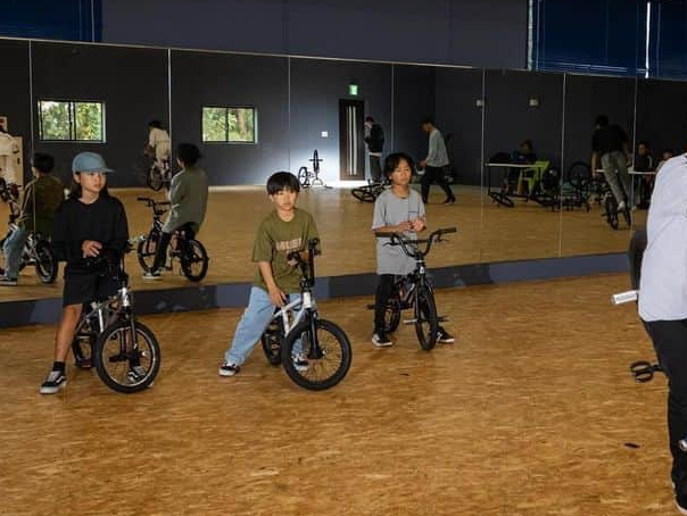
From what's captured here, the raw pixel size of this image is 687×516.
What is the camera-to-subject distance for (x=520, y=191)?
11712 millimetres

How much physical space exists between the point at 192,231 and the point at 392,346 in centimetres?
230

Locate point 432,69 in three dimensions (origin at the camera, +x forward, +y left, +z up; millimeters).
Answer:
(10762, -872, 1831)

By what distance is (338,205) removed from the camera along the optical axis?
33.0ft

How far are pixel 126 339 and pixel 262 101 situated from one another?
3.79m

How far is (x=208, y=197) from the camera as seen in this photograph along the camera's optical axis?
9.24m

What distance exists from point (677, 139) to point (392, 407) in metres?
7.92

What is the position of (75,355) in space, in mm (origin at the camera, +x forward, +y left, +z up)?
(6953, 1685, -614)

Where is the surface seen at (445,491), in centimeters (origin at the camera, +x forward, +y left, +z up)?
(459, -43, -99)

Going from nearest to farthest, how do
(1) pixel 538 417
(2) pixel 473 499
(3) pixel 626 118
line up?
1. (2) pixel 473 499
2. (1) pixel 538 417
3. (3) pixel 626 118

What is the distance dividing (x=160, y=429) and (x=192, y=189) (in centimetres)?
384

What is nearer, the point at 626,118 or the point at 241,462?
the point at 241,462

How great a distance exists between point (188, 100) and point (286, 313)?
3394 mm

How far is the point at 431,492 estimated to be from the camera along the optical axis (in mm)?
4577

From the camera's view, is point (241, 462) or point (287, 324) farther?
point (287, 324)

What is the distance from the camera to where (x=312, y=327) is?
629 centimetres

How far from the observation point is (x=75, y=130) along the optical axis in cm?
861

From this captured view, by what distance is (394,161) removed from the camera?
291 inches

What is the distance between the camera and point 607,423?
5.69 m

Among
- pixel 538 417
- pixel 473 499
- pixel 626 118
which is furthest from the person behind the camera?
pixel 626 118

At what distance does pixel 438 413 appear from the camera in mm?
5939

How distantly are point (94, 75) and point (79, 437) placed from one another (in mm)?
4132

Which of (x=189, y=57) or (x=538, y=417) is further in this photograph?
(x=189, y=57)
